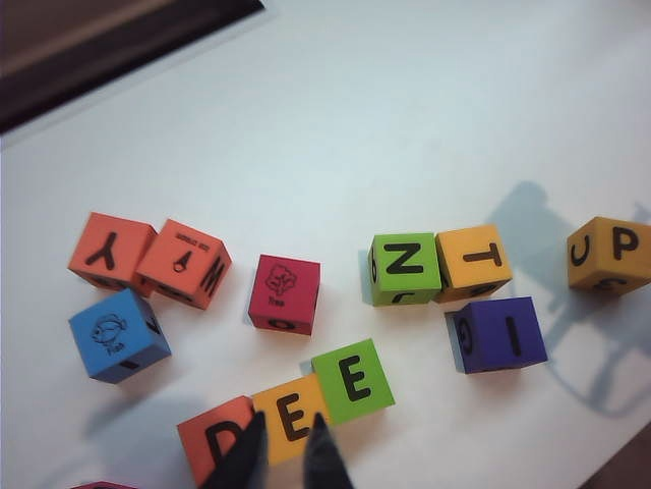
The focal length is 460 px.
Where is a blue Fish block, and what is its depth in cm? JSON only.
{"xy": [120, 340], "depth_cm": 34.8}
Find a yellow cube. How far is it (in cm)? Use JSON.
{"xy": [608, 252], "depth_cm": 39.3}
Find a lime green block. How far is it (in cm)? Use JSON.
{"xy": [356, 389], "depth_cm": 34.4}
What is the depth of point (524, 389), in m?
0.398
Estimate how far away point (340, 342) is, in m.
0.405
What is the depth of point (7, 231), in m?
0.428
